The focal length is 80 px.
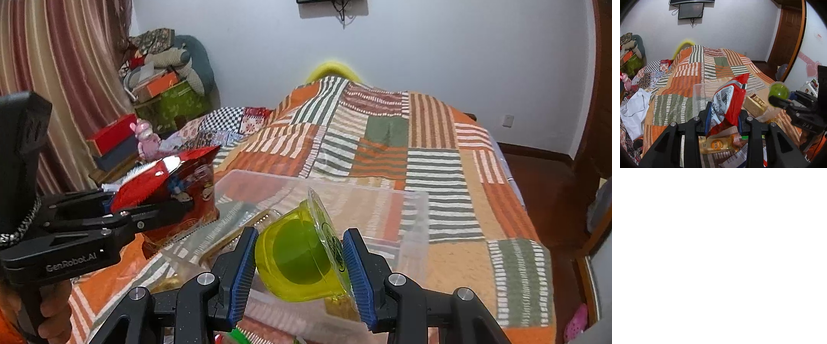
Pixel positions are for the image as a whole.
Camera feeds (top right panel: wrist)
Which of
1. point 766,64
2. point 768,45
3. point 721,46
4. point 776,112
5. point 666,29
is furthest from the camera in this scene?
point 766,64

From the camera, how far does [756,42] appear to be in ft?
5.369

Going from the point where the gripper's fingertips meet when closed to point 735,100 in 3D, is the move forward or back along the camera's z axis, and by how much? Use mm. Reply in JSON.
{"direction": "back", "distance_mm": 41}

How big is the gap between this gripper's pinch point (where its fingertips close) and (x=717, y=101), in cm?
3.2

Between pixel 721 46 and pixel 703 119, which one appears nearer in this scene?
pixel 703 119

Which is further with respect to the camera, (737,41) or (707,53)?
(737,41)

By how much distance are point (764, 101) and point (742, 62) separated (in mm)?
450

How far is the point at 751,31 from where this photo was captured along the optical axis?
1387 millimetres

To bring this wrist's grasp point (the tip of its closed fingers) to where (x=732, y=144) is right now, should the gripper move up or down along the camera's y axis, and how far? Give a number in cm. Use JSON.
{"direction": "down", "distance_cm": 11.1}

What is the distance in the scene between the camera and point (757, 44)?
1.687 meters

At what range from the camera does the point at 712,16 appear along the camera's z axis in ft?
3.228

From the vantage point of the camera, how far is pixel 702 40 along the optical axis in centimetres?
124.5

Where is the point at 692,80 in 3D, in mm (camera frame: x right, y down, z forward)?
(-164, -17, 395)

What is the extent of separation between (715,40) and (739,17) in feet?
2.239

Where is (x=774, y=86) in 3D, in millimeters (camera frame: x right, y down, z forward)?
(107, 7, 144)

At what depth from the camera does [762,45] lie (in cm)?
173.5

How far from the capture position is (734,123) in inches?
3.13

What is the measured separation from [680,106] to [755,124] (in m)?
0.244

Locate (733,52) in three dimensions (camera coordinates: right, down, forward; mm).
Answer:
(89, -285, 692)

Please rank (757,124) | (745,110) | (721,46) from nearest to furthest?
(757,124) < (745,110) < (721,46)

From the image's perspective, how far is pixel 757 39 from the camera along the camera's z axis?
1.580 m

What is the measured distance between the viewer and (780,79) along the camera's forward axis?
1170mm

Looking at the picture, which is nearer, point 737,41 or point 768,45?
point 737,41

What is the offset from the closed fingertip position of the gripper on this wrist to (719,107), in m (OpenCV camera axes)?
(-0.005, -0.005, -0.034)

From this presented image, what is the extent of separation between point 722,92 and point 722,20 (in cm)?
149.9

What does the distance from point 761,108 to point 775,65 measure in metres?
2.139

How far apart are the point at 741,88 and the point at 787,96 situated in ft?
0.392
